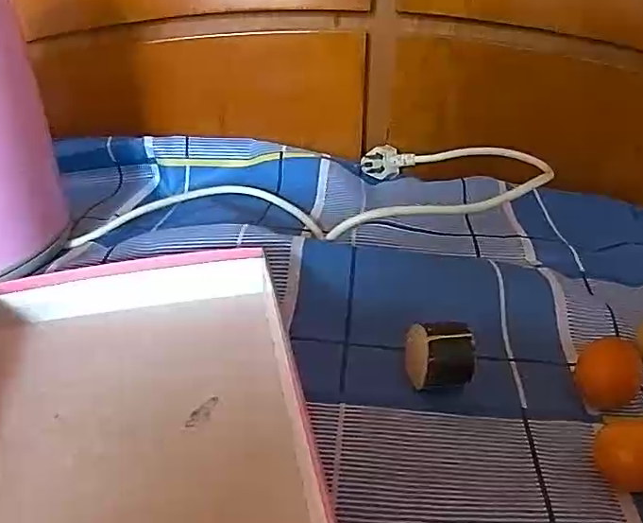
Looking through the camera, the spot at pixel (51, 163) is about 0.416 meters away.
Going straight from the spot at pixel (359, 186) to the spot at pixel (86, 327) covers 0.273 meters.
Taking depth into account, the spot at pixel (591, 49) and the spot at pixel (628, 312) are 0.276 meters apart.
